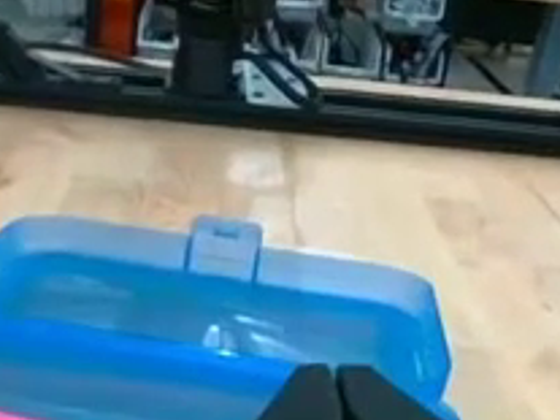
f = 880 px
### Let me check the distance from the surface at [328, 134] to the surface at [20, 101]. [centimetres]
About 23.8cm.

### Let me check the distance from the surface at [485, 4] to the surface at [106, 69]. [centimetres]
About 186.6cm.

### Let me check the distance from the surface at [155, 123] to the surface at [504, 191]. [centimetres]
About 26.0cm.

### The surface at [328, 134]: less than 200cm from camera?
Yes.

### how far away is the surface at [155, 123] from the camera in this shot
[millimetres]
About 671mm.

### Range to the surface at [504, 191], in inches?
About 24.9in.

